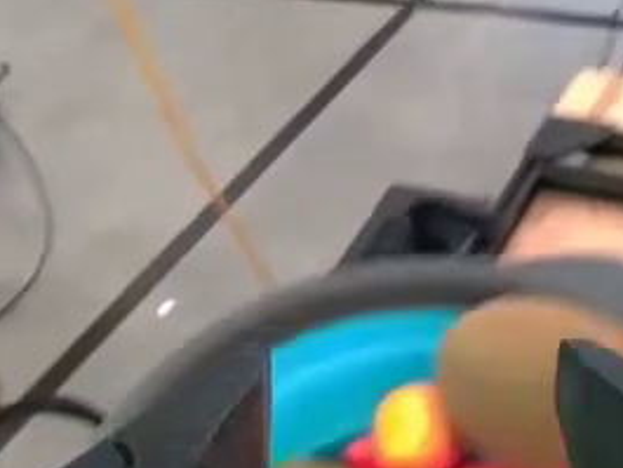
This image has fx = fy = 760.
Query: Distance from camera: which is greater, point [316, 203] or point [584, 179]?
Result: point [316, 203]
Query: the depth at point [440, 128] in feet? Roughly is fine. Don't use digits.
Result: seven feet
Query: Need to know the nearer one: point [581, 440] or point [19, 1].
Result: point [581, 440]
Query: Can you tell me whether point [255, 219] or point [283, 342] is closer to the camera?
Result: point [283, 342]
